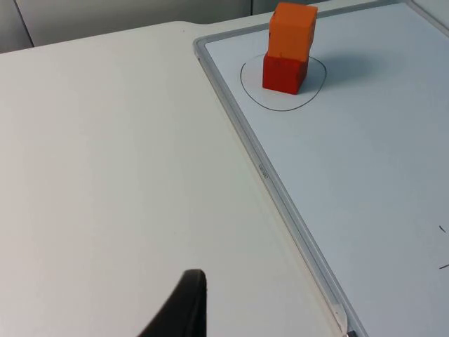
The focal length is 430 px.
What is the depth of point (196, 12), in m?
0.798
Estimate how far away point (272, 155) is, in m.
0.525
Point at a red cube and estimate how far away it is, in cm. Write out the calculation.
Pixel: (284, 74)
Edge pixels: (263, 71), (303, 78)
Size in the image = sqrt((303 - 263)**2 + (78 - 71)**2) = 41 px
True size ~ 5.6 cm
Depth = focal length * true size / size in the image = 430 * 5.6 / 41 = 58.7 cm
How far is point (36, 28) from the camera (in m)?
0.737
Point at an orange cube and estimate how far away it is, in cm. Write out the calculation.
Pixel: (292, 22)
Edge pixels: (269, 28), (313, 34)
Size in the image = sqrt((313 - 269)**2 + (34 - 28)**2) = 44 px
True size ~ 5.4 cm
Depth = focal length * true size / size in the image = 430 * 5.4 / 44 = 52.8 cm
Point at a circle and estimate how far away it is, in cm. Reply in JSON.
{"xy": [271, 100], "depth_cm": 59.1}
